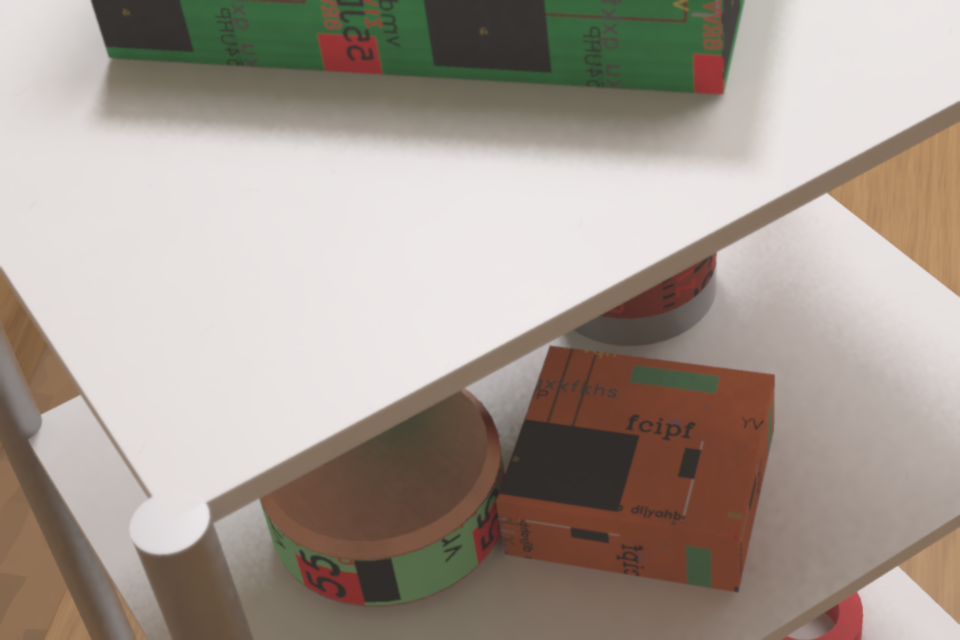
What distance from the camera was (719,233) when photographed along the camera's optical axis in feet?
1.44

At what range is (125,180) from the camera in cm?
47.7

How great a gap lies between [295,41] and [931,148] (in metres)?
0.62

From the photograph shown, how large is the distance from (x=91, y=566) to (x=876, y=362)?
330mm

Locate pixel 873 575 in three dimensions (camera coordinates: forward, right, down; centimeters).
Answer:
(59.4, 13.2, 8.6)

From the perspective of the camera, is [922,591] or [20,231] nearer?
[20,231]

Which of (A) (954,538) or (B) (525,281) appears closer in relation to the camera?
(B) (525,281)

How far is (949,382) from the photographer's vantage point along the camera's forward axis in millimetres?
645

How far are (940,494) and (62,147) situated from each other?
318 millimetres

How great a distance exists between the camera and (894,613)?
0.80m

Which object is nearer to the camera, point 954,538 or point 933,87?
point 933,87

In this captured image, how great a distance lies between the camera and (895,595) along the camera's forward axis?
0.81 metres

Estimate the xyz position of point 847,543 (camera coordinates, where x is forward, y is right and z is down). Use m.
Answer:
(0.599, 0.125, 0.076)

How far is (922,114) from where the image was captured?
1.509ft

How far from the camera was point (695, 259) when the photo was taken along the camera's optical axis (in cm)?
44.0

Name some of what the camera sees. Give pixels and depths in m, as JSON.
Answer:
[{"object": "can", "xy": [395, 509], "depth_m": 0.586}]

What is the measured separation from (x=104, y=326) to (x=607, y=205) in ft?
0.42

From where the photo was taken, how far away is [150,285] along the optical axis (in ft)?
1.46
